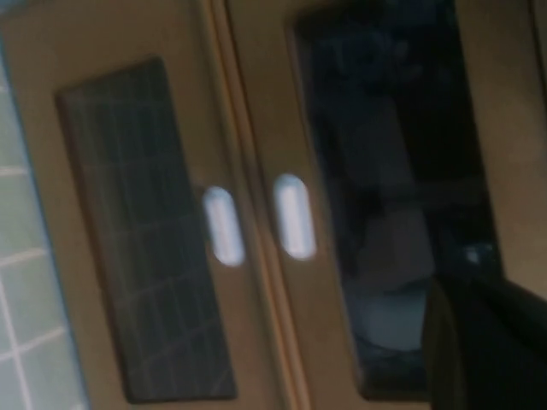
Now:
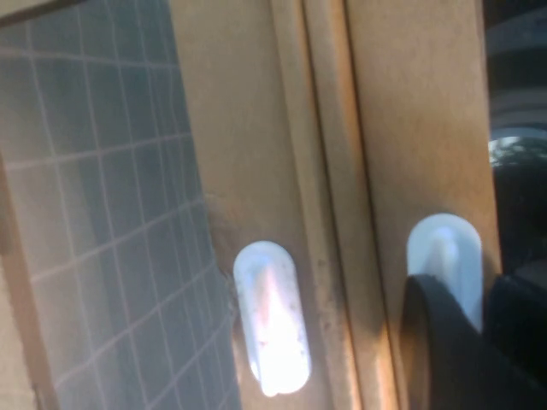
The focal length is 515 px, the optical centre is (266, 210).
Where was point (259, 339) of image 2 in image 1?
[218, 232]
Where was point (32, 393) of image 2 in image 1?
[97, 285]
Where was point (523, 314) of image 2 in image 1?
on the gripper
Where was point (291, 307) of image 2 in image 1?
[233, 215]
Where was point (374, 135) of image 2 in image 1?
[266, 132]
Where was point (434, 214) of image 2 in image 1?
[292, 166]
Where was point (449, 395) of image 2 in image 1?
on the gripper
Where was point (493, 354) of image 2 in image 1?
on the gripper
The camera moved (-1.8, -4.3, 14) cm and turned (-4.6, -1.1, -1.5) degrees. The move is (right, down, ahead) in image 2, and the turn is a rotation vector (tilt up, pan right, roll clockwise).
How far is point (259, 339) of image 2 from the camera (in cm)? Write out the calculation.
In image 1: (218, 232)
Lens distortion: small
Corrected for the turn = (218, 232) rotated by (4.6, 1.1, 1.5) degrees = (228, 189)
Parallax in y = 189 − 339 = -150 px
Pixels from centre = 189 − 210 = -21 px
Depth = (focal length × move down − pixels from centre × move ahead) / parallax = (515 × (-4.3) − (-21) × 14) / (-150) = (-2214.5 − (-294)) / (-150) = -1920.5 / (-150) = 12.8 cm
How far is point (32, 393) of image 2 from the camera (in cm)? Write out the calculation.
In image 1: (97, 285)
Lens distortion: small
Corrected for the turn = (97, 285) rotated by (4.6, 1.1, 1.5) degrees = (108, 239)
Parallax in y = 239 − 393 = -154 px
Pixels from centre = 239 − 210 = 29 px
Depth = (focal length × move down − pixels from centre × move ahead) / parallax = (515 × (-4.3) − 29 × 14) / (-154) = (-2214.5 − 406) / (-154) = -2620.5 / (-154) = 17.0 cm
